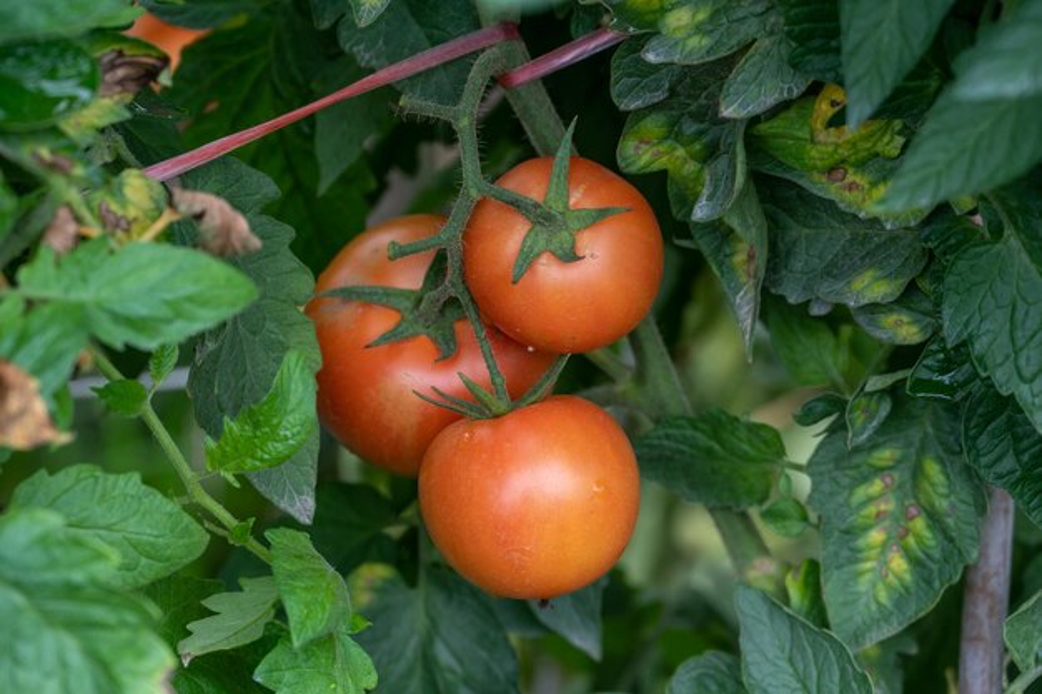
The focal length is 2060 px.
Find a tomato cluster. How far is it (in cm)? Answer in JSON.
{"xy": [526, 455], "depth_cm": 60.5}
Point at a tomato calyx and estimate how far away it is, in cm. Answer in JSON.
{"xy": [551, 215], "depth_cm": 58.8}
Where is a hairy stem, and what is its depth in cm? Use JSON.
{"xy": [182, 463], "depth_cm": 56.6}
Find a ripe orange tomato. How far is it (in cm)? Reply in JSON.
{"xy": [403, 365], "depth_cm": 64.2}
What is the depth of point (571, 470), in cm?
60.5
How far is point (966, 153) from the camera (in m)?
0.480
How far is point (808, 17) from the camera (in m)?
0.548
